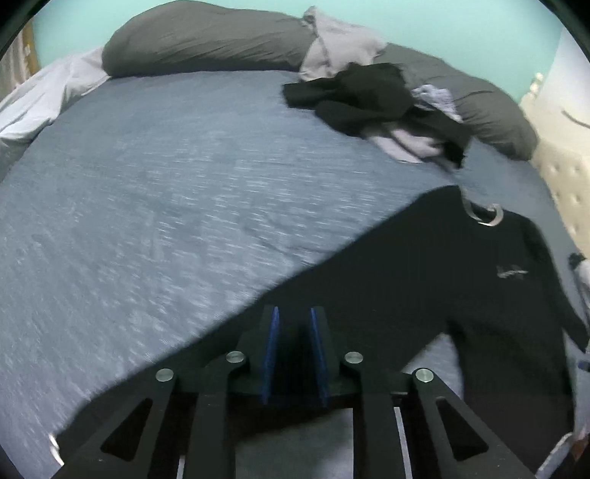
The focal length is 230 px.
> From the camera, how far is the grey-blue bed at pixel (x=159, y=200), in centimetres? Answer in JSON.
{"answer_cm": 23}
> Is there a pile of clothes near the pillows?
Yes, there is a pile of clothes near the pillows.
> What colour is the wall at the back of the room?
The wall at the back is light turquoise.
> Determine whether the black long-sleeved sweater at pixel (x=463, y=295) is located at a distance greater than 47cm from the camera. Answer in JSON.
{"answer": false}
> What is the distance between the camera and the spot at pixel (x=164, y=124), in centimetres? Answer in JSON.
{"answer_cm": 32}
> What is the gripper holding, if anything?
The gripper doesn't appear to be holding anything; its fingers are open.
